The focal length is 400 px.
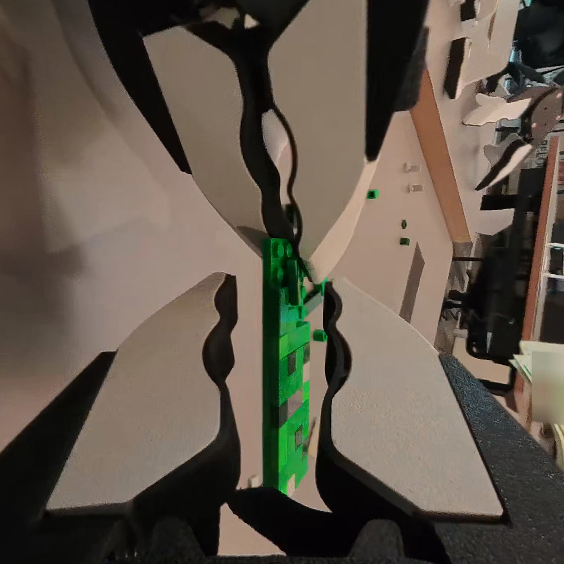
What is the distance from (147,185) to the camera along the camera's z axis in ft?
0.645

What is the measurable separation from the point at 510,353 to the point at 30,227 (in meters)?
1.793

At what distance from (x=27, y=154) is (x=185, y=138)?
6.7 cm

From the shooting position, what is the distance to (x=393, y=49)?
0.102 metres

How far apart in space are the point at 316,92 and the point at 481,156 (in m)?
0.687

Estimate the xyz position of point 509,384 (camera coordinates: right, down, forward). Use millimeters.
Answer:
(995, 452, 1746)

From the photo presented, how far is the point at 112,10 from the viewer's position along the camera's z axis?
118 millimetres

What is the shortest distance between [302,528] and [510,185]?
16.740ft

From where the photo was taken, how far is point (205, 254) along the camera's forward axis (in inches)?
9.03

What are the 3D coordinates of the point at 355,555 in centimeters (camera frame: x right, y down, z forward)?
(1.0, 3.8, 5.4)

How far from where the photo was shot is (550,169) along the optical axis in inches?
72.80

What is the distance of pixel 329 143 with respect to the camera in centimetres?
11.9

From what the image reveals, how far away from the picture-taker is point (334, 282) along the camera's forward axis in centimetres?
12.2

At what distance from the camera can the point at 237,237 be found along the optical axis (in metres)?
0.251

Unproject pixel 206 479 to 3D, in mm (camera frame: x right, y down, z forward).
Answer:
(-13, 34, 66)

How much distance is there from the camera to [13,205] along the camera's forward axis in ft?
0.492
